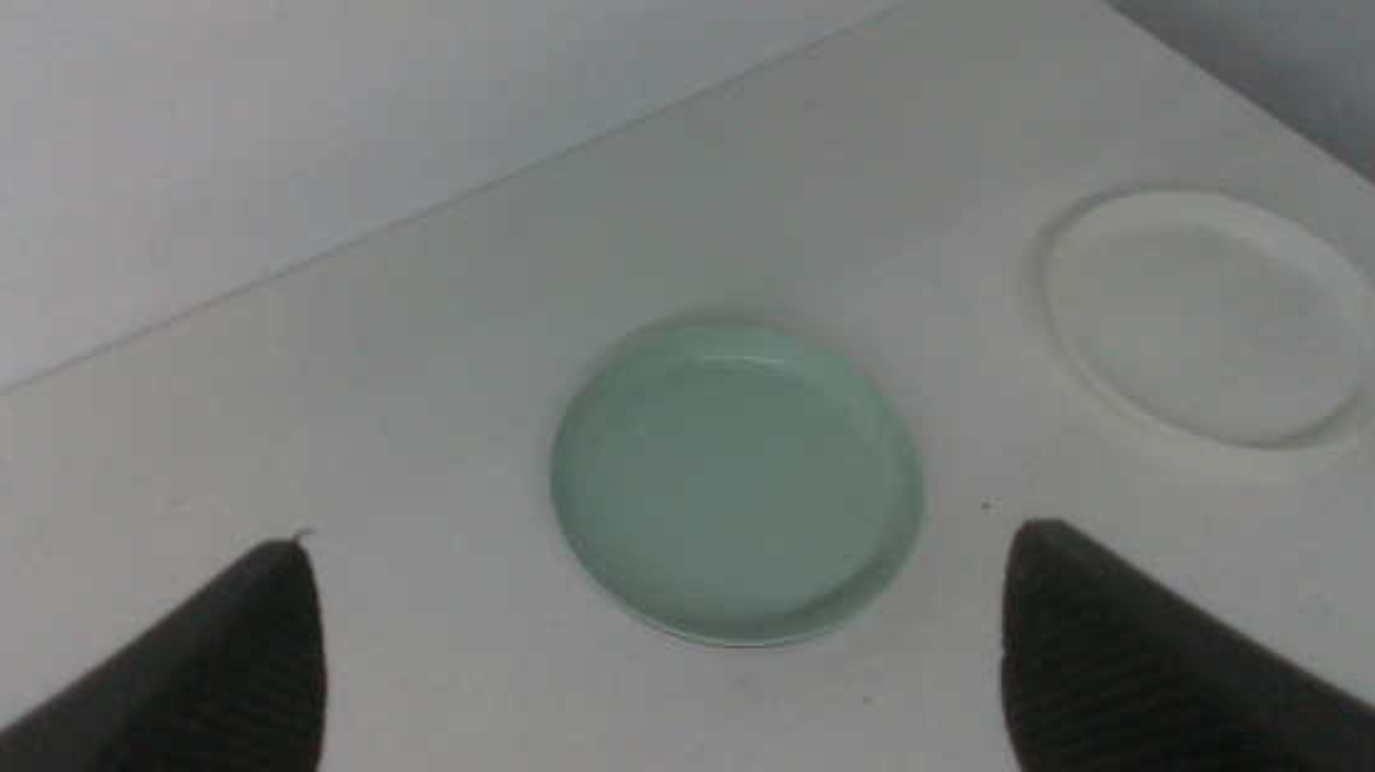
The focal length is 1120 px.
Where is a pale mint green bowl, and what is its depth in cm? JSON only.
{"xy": [733, 466], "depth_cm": 58.5}
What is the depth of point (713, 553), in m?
0.554
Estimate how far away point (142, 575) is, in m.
0.559
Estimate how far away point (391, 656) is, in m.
0.529
